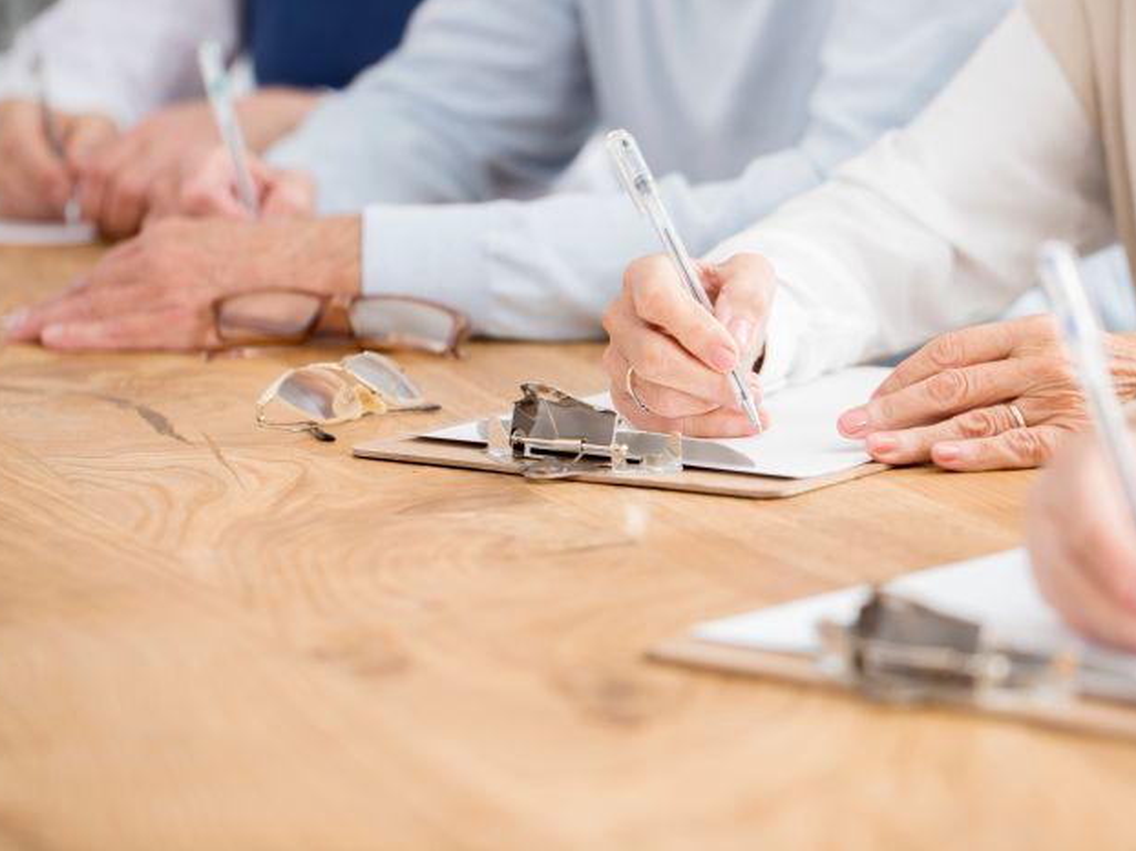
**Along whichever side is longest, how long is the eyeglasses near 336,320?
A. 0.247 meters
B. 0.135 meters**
B.

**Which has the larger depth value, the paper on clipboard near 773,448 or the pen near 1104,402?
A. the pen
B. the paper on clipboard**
B.

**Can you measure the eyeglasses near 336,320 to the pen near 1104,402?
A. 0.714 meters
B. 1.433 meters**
A.

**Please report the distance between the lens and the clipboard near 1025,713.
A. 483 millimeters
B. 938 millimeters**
B.

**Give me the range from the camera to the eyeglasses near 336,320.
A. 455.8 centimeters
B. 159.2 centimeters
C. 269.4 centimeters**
B.

